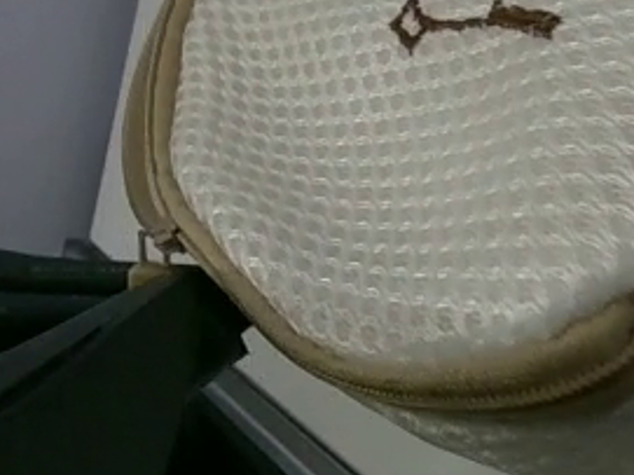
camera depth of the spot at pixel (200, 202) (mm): 153
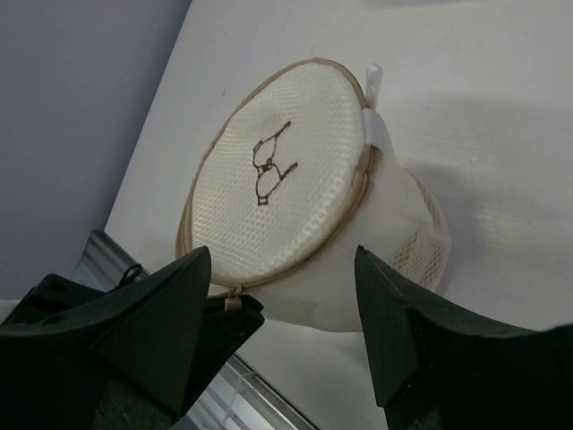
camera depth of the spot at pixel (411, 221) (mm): 214
